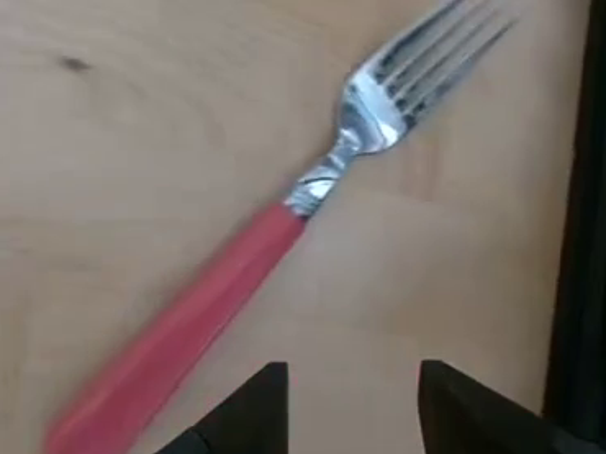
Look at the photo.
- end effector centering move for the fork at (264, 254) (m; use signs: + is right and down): [-0.021, -0.010]
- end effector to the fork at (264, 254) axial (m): 0.057
